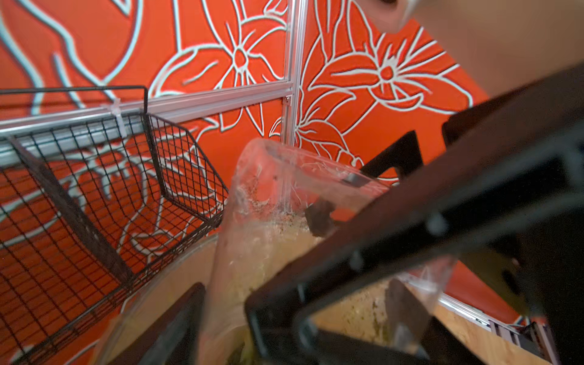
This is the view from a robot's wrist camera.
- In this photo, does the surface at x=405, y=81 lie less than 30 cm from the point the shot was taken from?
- No
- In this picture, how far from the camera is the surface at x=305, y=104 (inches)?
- Roughly 23.1 in
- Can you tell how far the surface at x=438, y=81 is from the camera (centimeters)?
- Roughly 41.4 cm
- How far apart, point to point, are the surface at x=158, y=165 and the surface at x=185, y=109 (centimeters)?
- Roughly 9.2 cm
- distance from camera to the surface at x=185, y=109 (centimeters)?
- Roughly 32.7 cm
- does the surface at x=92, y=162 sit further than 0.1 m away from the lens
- Yes
